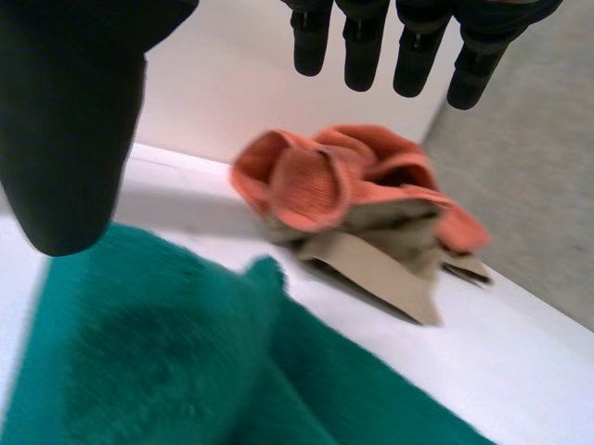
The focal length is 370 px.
The 3D distance between the tan cloth seen at (371, 264) and pixel (522, 114) comes to 21 inches.
As the crow flies, pixel (32, 260) to pixel (435, 102) is 30 inches.
In this image, the depth of pixel (404, 365) is roughly 10 inches.
The depth at the tan cloth seen at (371, 264) is 13 inches.
Pixel (522, 114) lies at roughly 26 inches from the camera.
